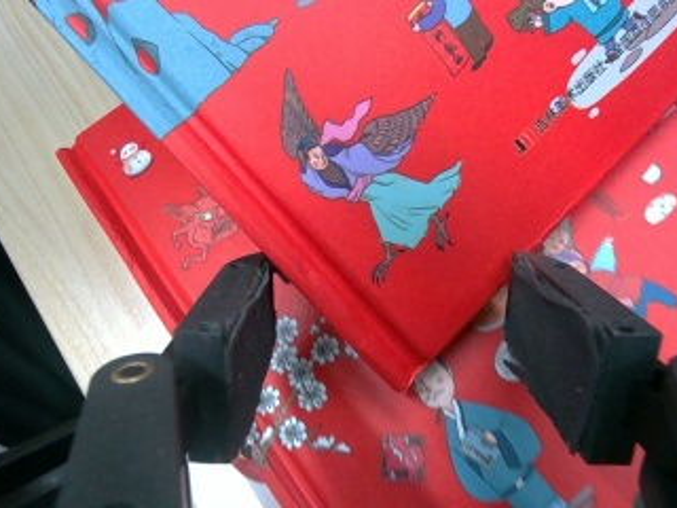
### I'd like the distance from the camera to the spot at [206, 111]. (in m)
I'd estimate 0.095 meters.

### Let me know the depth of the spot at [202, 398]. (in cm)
Roughly 6.8 centimeters from the viewpoint.

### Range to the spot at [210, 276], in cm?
Looks like 12.7 centimeters.

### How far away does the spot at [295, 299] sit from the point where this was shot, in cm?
I'd say 11.8 centimeters.

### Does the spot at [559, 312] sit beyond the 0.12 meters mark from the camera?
no

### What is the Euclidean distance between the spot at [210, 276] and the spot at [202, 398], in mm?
63 millimeters or so.

